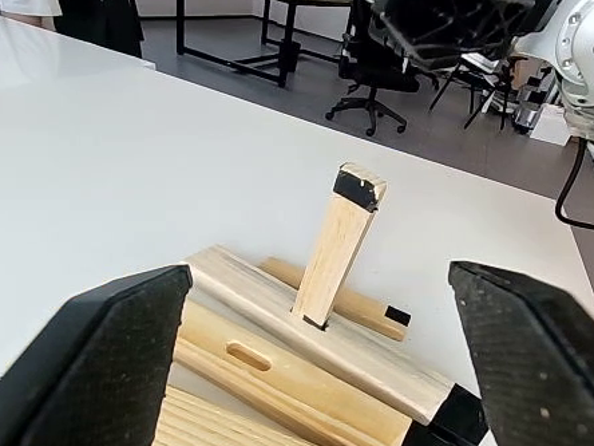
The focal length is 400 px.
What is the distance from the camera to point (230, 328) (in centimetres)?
26.7

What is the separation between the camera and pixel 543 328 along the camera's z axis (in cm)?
6.1

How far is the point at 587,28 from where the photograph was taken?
219mm

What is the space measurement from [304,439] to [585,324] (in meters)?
0.204

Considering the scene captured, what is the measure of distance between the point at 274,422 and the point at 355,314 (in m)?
0.116

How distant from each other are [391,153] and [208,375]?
507 mm

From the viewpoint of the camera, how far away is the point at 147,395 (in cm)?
7.6

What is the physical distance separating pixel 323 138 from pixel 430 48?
0.498 metres

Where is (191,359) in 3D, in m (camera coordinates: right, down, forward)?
(-0.065, 0.085, 0.248)

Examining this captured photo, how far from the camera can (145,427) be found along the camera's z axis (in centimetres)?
7.6

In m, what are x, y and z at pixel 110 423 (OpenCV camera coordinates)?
(-0.030, 0.032, 0.063)

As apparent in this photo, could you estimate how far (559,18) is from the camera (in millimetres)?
223

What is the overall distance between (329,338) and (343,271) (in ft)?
0.182

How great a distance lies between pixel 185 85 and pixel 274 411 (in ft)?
2.164

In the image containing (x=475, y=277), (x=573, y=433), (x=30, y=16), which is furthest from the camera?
(x=30, y=16)

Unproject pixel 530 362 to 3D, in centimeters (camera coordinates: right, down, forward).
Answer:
(3.8, 2.3, 6.4)

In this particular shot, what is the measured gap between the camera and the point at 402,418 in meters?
0.235

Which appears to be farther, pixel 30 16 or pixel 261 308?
pixel 30 16

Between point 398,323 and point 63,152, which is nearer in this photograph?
point 398,323

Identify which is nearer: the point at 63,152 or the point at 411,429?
the point at 411,429

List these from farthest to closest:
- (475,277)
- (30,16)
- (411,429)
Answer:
(30,16) → (411,429) → (475,277)

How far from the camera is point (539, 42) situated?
231 mm

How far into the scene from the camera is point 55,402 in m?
0.052
